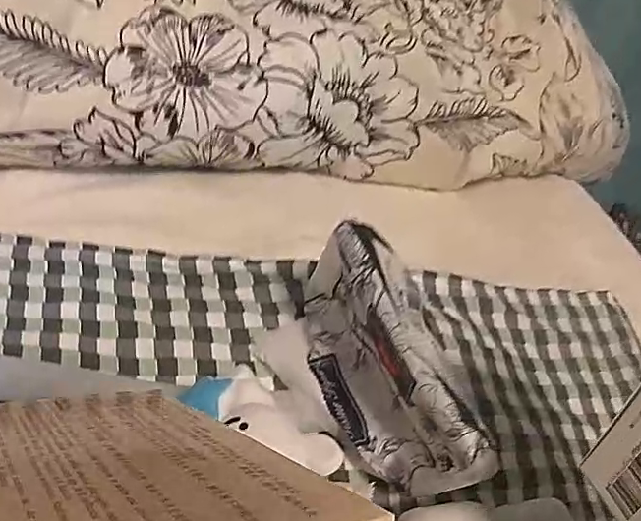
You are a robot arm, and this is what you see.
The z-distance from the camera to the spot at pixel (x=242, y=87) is 384 mm.
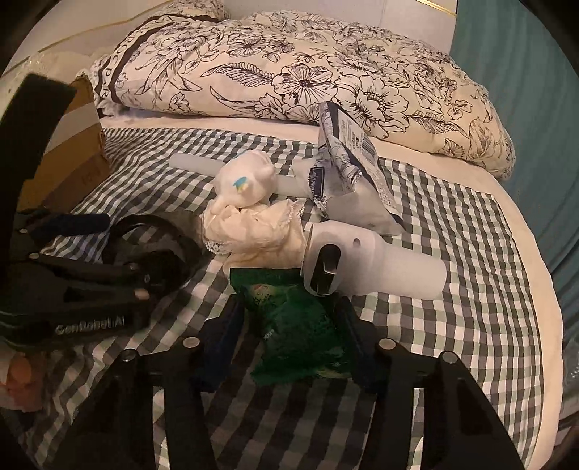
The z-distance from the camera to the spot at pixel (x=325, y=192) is 180 mm.
